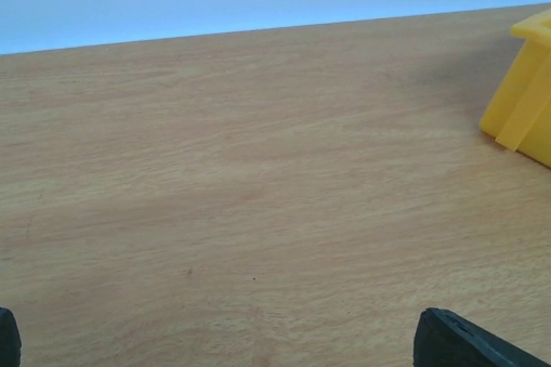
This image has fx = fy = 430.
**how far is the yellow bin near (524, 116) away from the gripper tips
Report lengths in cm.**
Around 27.9 cm.

